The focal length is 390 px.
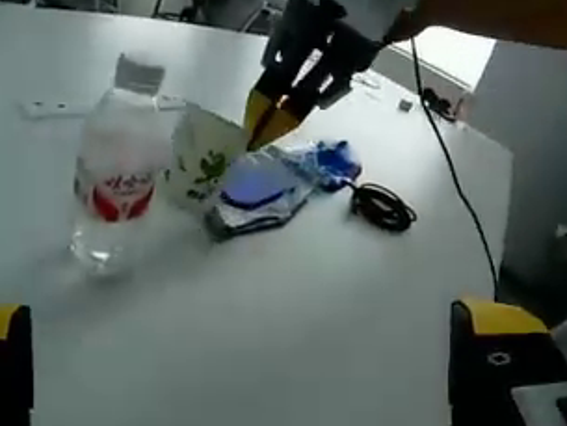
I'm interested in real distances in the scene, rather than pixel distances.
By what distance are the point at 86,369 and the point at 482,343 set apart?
0.23 metres

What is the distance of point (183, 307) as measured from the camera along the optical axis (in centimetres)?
30.6

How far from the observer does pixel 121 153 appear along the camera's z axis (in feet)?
0.77

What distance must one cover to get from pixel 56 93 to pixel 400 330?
542mm

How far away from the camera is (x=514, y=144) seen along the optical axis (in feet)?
6.85

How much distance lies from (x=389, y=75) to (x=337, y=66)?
7.859 ft

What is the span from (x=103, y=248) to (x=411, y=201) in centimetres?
54.5

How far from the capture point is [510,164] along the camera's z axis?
142.4 centimetres

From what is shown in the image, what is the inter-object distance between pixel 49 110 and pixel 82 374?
1.213ft

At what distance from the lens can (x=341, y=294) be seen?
0.40 m

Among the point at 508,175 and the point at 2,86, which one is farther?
the point at 508,175

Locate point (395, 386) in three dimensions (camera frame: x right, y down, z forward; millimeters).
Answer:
(101, 159, 321)

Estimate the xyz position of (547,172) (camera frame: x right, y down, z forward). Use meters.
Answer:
(1.620, -0.160, 2.005)

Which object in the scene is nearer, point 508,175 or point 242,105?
point 242,105

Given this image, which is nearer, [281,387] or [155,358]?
[155,358]

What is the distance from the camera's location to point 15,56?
1.689 ft

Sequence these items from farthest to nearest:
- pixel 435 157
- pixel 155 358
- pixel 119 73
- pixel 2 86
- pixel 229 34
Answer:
1. pixel 229 34
2. pixel 435 157
3. pixel 2 86
4. pixel 155 358
5. pixel 119 73

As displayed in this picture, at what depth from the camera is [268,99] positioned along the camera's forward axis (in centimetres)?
30.6

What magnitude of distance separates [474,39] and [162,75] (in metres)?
2.50

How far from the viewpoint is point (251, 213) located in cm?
44.5

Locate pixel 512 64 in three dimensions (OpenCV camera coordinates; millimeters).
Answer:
(1414, -812, 1964)

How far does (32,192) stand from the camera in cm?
31.9

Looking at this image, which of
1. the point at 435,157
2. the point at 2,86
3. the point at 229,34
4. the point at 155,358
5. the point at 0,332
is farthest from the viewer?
the point at 229,34
